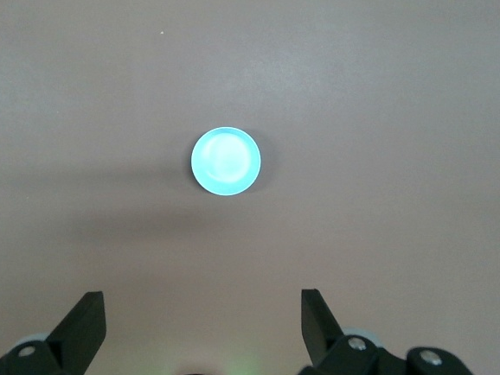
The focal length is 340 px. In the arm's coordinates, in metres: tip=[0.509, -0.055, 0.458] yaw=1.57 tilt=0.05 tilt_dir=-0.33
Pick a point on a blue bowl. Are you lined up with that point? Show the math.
Blue bowl: pixel (225, 161)
Going straight down, the gripper lands at: (220, 167)
Error right in the image: about 0.008 m
Error up in the image: about 0.011 m
Image right, in the arm's axes = (cos(yaw), sin(yaw)) = (cos(1.57), sin(1.57)) = (0.001, 1.000)
Image up, in the arm's axes = (-sin(yaw), cos(yaw)) = (-1.000, 0.001)
Move = error right * image right + error up * image up = 0.008 * (0.001, 1.000) + 0.011 * (-1.000, 0.001) = (-0.011, 0.008) m
Target = tip + move = (0.509, -0.055) + (-0.011, 0.008) = (0.498, -0.047) m
Length of the move = sqrt((-0.011)^2 + 0.008^2) = 0.014 m
Lined up (within 0.02 m)? 0.014 < 0.02, so yes
